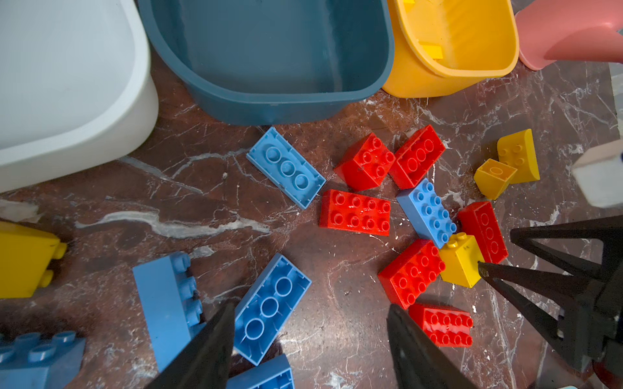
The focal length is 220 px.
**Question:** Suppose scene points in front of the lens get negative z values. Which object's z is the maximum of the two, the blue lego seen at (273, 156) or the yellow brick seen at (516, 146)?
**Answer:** The blue lego.

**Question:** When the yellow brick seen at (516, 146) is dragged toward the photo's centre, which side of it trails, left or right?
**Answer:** Right.

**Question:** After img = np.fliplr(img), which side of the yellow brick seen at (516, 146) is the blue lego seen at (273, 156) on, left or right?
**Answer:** Right.

